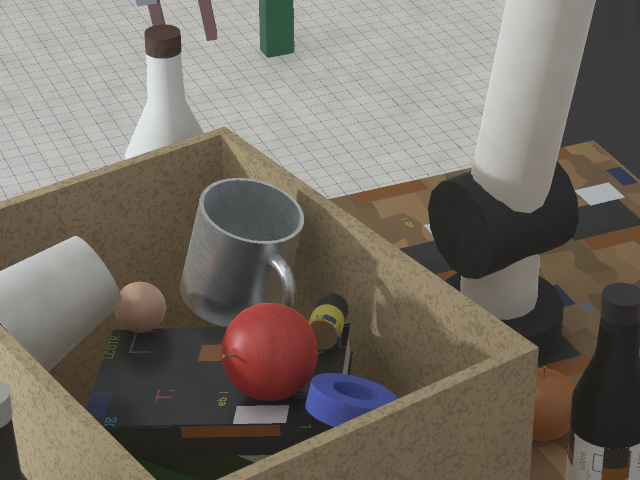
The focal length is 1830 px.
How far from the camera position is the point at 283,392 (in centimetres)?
130.3

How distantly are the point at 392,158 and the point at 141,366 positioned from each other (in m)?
2.052

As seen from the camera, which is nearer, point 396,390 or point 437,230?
point 396,390

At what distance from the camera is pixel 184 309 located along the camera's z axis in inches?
62.91

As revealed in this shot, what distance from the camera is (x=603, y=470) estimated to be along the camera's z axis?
135.5 cm

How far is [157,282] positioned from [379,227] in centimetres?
33.4

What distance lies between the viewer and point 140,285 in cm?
141.2

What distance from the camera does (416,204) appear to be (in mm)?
1867

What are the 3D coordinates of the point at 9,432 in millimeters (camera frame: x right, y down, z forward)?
(-187, 116, 1102)

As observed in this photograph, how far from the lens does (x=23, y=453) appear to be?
1313 millimetres

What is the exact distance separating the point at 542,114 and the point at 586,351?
0.259 m

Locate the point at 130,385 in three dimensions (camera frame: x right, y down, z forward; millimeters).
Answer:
(-141, 108, 1365)

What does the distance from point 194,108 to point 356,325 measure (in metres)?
2.172

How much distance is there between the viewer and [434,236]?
162.3cm

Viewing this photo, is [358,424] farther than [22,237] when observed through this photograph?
No

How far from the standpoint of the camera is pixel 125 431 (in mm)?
1323

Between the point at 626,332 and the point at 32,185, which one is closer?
the point at 626,332
